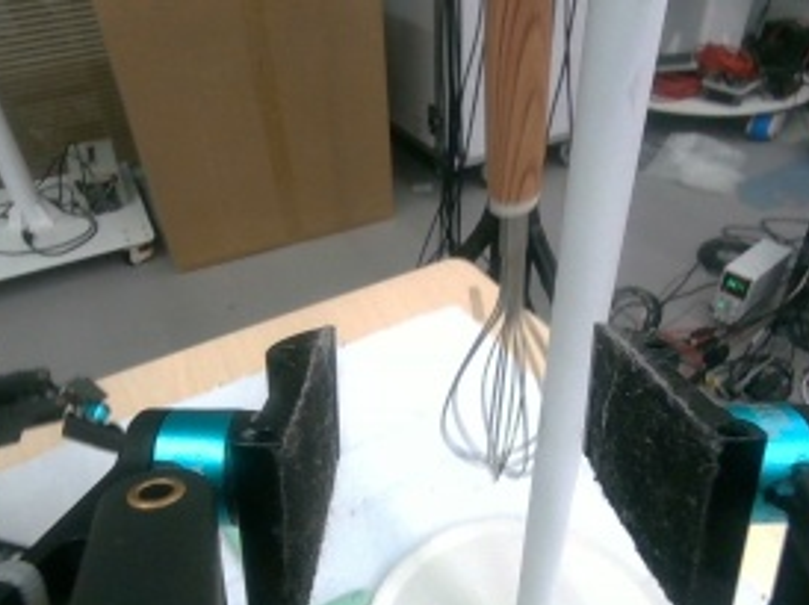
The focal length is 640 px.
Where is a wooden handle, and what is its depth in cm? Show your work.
Position in the image: (515, 107)
Edges: (488, 107), (544, 107)
Apparent size = 544 - 488 = 56 px
True size ~ 1.7 cm
Distance = focal length * true size / apparent size = 640 * 1.7 / 56 = 19.4 cm
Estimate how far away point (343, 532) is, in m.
0.477
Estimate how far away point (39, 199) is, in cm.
205.2
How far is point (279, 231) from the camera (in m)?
1.984
